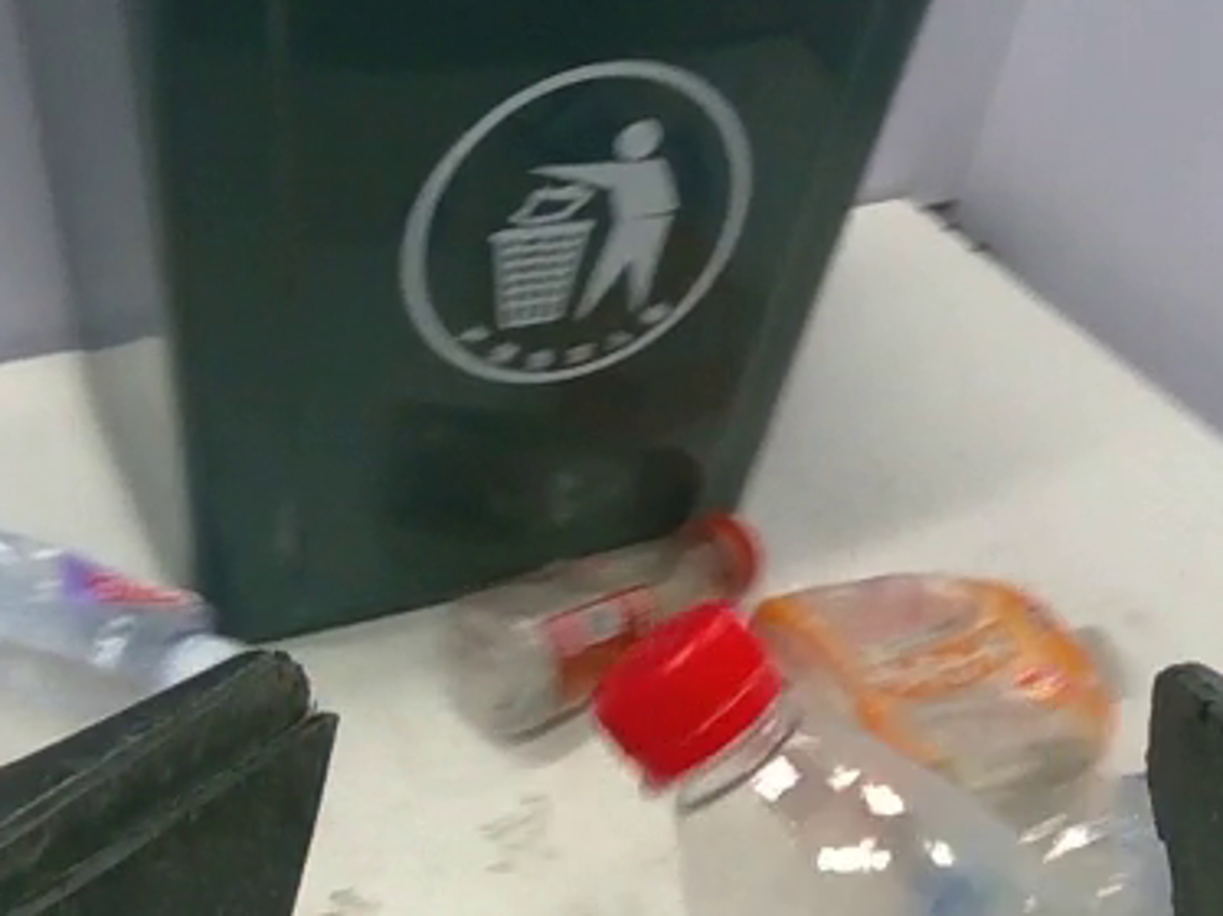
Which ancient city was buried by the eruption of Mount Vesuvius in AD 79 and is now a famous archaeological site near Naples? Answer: The city was Pompeii.
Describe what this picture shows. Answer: Several clear plastic bottles and a crinkled orange-and-clear wrapper lie on a white surface by a dark green bin, with black gripper jaws in the foreground.
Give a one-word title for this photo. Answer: Litter
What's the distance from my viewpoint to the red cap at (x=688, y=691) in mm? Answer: The camera is 233 mm from the red cap at (x=688, y=691).
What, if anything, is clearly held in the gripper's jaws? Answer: Nothing clearly held
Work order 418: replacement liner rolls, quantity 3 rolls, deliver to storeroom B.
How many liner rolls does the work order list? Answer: The work order lists 3 rolls.
